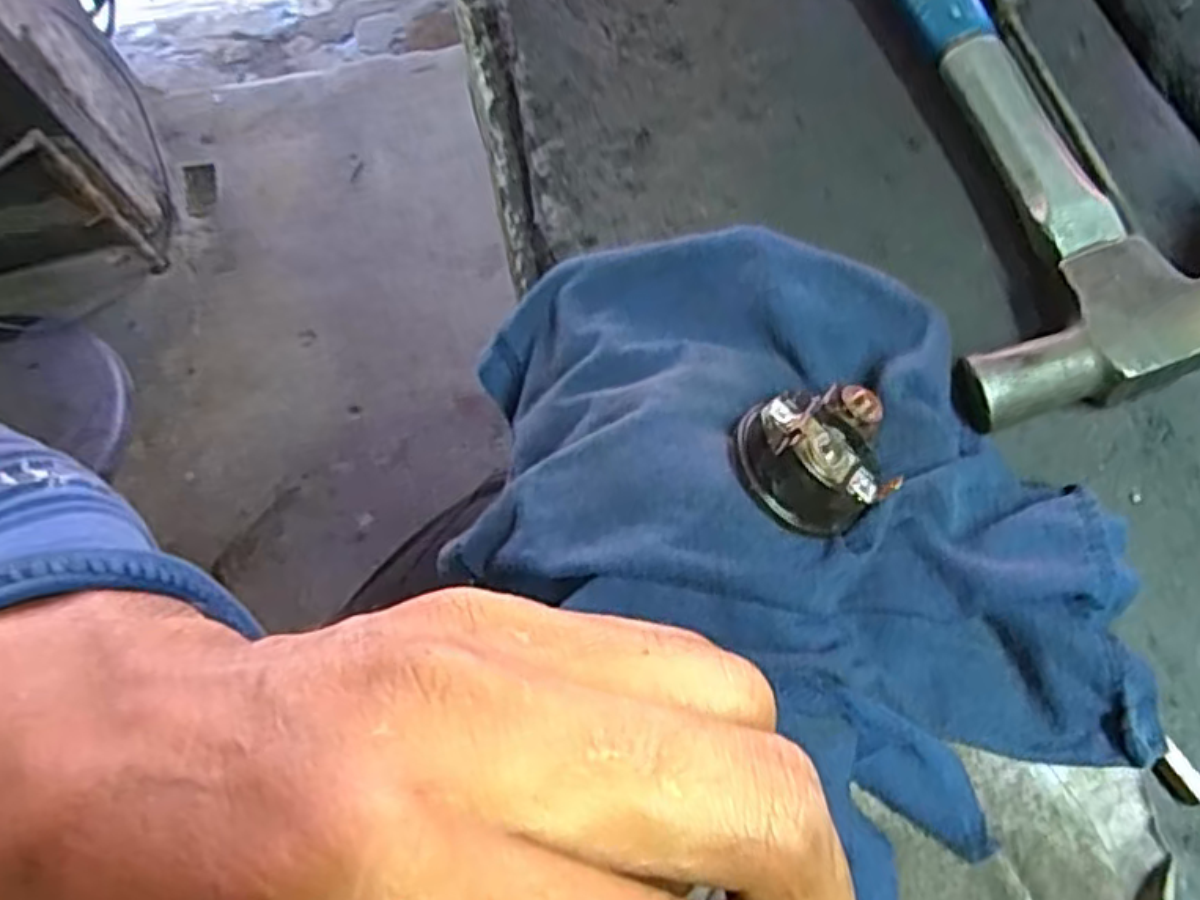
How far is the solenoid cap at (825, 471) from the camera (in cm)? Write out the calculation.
Endpoints: (739, 478), (899, 478)
Actual span ≈ 4.9 cm
Span in pixels = 899 - 739 = 160 px
Focal length ≈ 880 px
Depth = focal length * actual span / span in pixels = 880 * 4.9 / 160 = 26.9 cm
